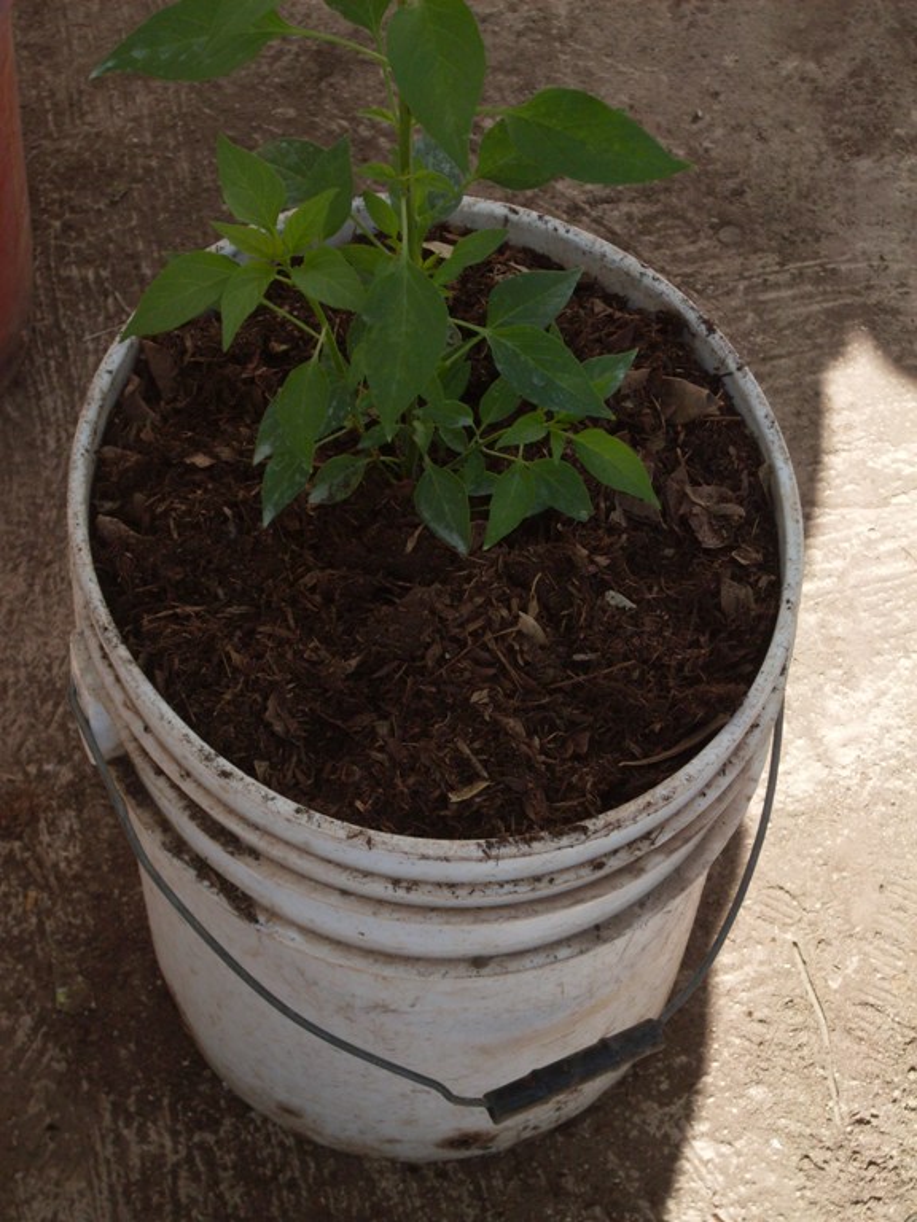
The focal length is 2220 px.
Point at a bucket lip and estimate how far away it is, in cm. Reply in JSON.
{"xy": [481, 847], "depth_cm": 84.7}
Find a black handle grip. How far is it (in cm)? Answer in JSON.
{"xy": [575, 1070], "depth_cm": 98.0}
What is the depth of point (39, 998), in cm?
120.0
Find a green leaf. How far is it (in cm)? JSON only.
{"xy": [585, 140], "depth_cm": 79.2}
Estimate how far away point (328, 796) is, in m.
0.886
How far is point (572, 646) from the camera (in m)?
0.929
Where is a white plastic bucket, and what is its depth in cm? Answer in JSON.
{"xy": [403, 909], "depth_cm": 86.7}
